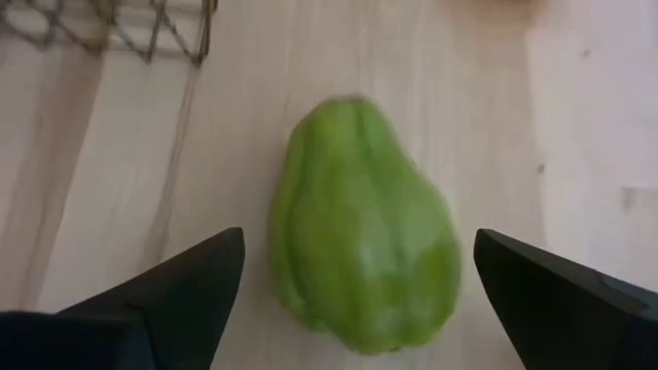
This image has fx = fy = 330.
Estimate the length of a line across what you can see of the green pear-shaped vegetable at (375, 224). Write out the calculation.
Physical size ≈ 6.3 cm
Endpoints: (270, 228), (450, 222)
Size in pixels = √((450 − 270)² + (228 − 222)²) = 180 px
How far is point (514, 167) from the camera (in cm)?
17.8
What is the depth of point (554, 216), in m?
0.17
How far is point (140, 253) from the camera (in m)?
0.15
